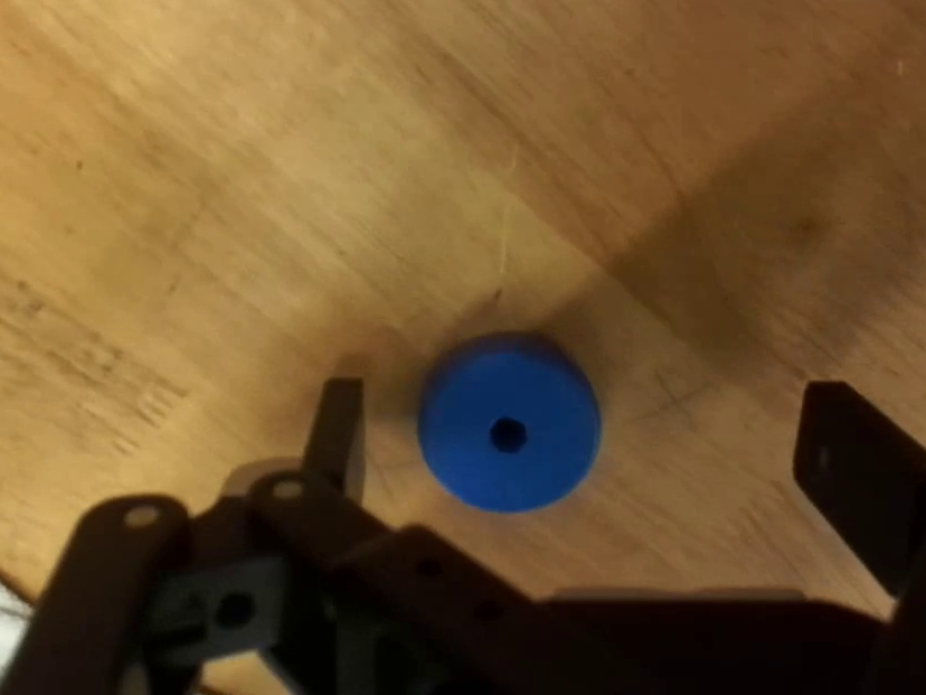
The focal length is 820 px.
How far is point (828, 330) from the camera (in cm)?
16.9
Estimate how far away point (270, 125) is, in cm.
16.1
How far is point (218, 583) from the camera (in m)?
0.111
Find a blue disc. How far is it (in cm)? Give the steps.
Pixel: (508, 422)
Opposite edges: (418, 423), (599, 423)
Apparent size = 599 - 418 = 181 px
True size ≈ 3.6 cm
Distance from the camera = focal length × true size / apparent size = 820 × 3.6 / 181 = 16.3 cm
